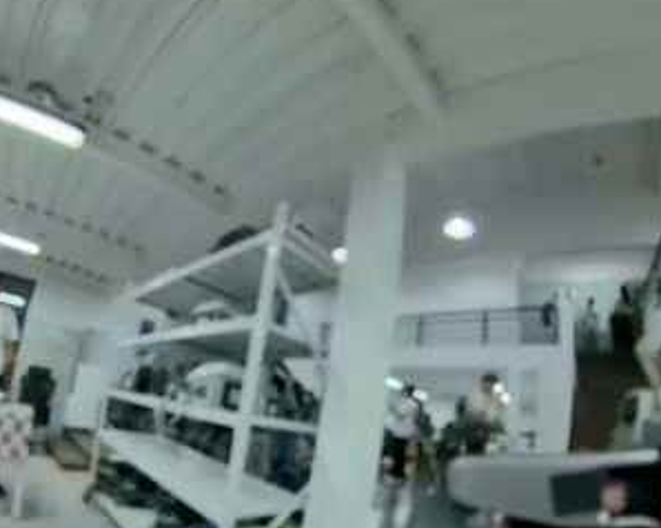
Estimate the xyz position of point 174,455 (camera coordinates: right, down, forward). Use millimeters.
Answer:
(-1053, 1253, 1824)

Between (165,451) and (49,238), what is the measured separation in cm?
334.4

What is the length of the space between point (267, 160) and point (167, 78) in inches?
35.84

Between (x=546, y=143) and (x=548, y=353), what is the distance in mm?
3597

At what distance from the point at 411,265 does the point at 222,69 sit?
6915mm

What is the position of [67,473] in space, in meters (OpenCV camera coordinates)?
(-2.650, 1.943, 2.252)

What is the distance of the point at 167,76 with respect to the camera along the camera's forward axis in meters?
1.889

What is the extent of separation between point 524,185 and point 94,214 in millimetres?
6488

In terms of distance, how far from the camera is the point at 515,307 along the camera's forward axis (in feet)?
21.923

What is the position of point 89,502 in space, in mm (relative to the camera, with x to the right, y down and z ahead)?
(-1935, 1801, 1769)

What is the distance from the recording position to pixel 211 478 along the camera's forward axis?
1495 mm

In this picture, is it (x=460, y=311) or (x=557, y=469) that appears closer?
(x=557, y=469)

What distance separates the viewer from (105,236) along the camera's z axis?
12.093 feet

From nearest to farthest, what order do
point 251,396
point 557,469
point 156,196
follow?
point 557,469 < point 251,396 < point 156,196

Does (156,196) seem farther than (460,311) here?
No

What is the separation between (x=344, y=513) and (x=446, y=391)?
5856 millimetres

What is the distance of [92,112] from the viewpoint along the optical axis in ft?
6.728

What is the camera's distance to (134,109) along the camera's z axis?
2.087 metres

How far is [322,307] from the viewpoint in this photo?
6.731 metres

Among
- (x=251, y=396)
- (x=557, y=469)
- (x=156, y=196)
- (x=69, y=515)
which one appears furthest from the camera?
(x=156, y=196)

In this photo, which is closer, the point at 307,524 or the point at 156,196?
the point at 307,524

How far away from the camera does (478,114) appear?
1.768 meters

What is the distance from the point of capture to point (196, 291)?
7.625ft
